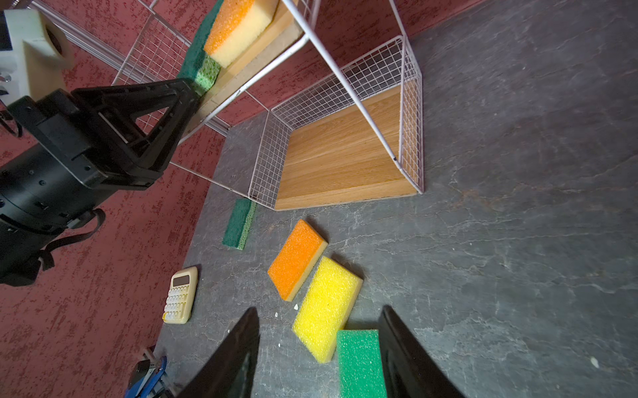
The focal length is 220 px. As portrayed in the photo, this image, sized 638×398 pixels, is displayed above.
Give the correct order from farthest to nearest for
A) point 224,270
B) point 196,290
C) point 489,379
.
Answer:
point 196,290
point 224,270
point 489,379

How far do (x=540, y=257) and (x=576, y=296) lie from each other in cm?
3.5

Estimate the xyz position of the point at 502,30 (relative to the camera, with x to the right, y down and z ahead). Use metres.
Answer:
(0.261, -0.212, 0.311)

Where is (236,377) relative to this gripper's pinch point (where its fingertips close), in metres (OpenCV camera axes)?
(-0.024, 0.004, -0.024)

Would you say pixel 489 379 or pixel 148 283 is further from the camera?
pixel 148 283

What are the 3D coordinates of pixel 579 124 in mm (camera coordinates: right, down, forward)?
(270, -66, 229)

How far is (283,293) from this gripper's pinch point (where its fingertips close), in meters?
0.308

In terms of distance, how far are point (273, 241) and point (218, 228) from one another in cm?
25.5

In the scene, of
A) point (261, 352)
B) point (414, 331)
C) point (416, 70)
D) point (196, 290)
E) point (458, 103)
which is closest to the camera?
point (414, 331)

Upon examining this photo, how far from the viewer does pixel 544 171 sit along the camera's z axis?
0.233m

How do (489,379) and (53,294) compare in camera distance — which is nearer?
(489,379)

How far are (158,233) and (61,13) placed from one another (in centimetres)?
59.1

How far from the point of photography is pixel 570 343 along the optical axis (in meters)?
0.186

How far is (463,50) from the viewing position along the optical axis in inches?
13.29

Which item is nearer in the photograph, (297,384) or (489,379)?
(489,379)

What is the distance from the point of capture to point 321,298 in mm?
329

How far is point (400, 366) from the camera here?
71mm

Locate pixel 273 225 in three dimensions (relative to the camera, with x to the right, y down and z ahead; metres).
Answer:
(-0.090, 0.065, 0.487)

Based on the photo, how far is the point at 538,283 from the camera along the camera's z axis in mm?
209

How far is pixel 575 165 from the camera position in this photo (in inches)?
8.66

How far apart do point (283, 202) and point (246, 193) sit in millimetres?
180

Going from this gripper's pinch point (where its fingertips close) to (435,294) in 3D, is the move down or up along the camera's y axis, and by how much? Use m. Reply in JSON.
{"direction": "down", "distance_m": 0.059}

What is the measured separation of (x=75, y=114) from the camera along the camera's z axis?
6.23 inches

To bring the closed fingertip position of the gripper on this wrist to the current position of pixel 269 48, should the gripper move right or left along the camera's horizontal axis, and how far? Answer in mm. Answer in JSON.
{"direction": "left", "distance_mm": 29}

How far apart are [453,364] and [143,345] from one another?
83.4cm

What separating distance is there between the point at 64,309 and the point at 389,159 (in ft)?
2.749

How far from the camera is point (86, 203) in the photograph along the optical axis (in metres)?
0.180
